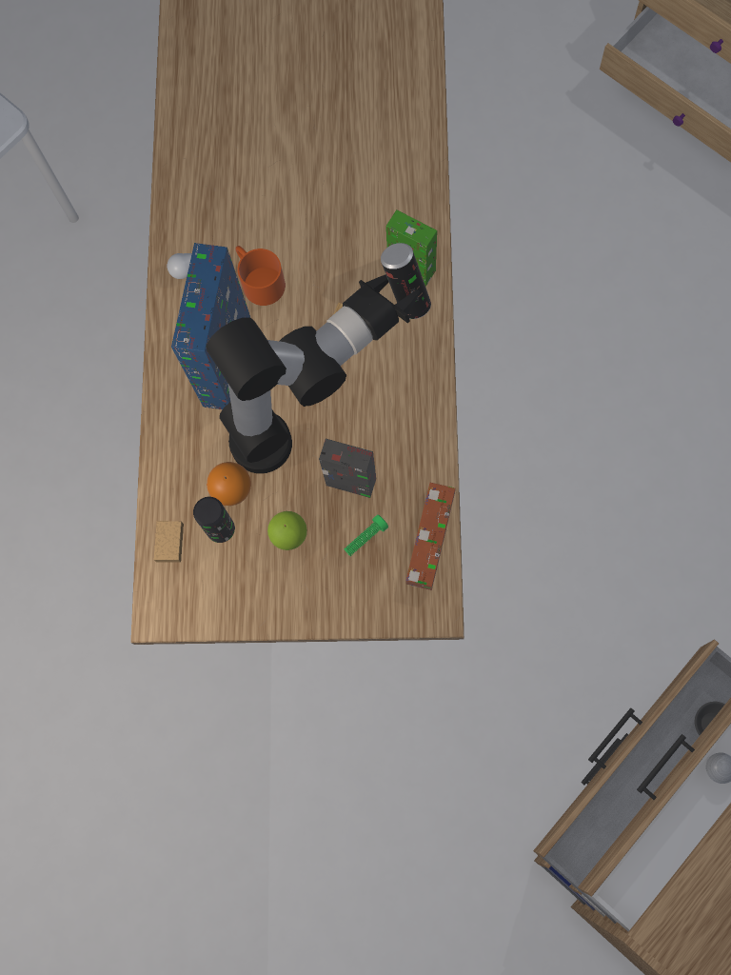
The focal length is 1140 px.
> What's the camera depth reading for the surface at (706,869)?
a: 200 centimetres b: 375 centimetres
a: 200 centimetres
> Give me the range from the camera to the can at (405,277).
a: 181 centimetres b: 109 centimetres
a: 181 centimetres
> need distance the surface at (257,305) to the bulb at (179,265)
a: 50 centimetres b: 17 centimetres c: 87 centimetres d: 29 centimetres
b: 17 centimetres
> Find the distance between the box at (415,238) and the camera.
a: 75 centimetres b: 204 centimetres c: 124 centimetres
b: 204 centimetres
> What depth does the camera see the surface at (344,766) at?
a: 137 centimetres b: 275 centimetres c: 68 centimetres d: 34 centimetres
b: 275 centimetres
